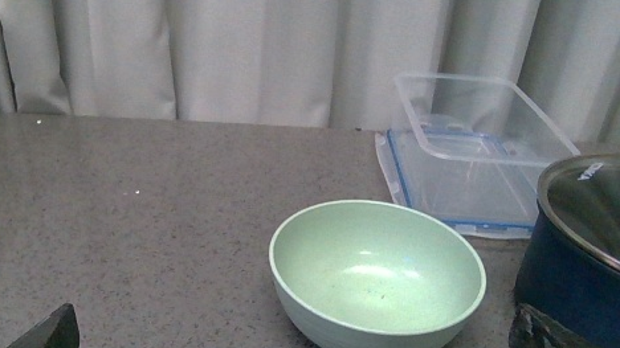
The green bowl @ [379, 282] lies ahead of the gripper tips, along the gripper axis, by 0.232 metres.
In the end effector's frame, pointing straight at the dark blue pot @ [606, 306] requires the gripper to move down.
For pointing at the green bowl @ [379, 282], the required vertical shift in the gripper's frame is down.
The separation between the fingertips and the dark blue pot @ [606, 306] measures 0.282 metres.
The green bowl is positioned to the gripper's right.
